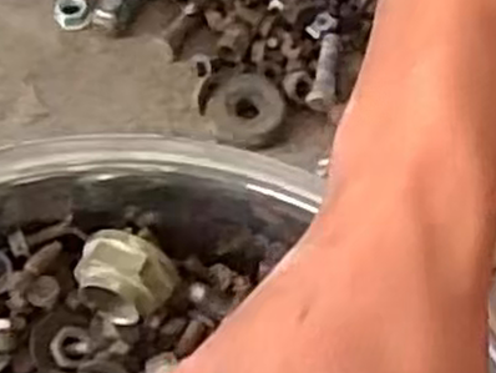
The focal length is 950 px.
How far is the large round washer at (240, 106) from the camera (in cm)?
53.0
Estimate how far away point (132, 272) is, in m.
0.38
